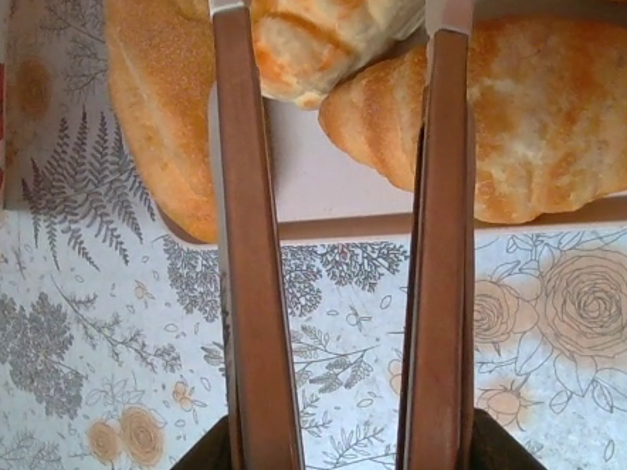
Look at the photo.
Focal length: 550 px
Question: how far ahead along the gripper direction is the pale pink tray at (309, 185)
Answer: 17.2 cm

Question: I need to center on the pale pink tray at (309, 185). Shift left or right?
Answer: left

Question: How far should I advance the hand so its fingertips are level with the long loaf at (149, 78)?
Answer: 16.5 cm

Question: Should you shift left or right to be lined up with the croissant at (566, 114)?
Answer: right

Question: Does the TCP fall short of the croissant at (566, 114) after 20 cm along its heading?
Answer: no

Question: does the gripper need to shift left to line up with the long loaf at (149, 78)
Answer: yes

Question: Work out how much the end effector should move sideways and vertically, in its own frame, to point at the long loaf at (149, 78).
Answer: left: 8.2 cm, up: 3.3 cm

